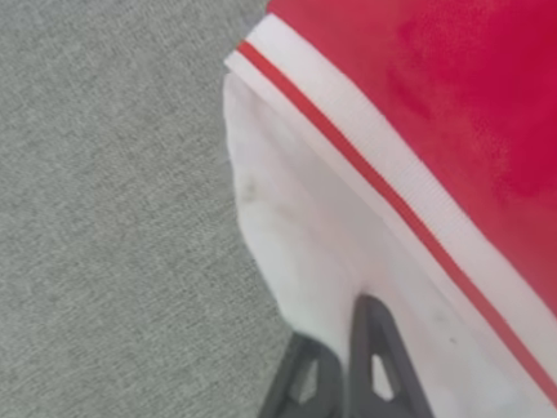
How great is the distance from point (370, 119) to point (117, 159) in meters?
0.08

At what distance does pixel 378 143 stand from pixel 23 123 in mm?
118

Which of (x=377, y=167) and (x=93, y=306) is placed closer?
(x=377, y=167)

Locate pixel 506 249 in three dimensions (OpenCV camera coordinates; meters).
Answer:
(0.059, 0.010, 0.156)

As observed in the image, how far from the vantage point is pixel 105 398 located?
193 millimetres

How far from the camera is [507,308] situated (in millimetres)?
155

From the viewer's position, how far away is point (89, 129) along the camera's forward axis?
0.21 metres

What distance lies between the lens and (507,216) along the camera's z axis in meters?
0.16

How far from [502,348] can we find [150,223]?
0.357 feet

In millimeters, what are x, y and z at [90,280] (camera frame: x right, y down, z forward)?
(-56, 22, 199)

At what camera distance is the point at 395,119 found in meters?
0.16

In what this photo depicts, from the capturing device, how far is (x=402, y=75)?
0.16 metres

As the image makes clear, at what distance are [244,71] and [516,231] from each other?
8.0 cm

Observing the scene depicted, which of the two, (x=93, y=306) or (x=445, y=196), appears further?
(x=93, y=306)

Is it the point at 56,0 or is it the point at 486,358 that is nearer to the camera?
the point at 486,358

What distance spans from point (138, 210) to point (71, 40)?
60 mm

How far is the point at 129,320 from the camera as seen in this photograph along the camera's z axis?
19.4 cm

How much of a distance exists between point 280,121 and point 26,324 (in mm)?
106

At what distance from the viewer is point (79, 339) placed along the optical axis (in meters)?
0.20

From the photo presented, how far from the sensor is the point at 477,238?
0.16 m

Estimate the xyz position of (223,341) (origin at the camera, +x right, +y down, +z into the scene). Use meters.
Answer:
(-0.016, 0.039, 0.185)
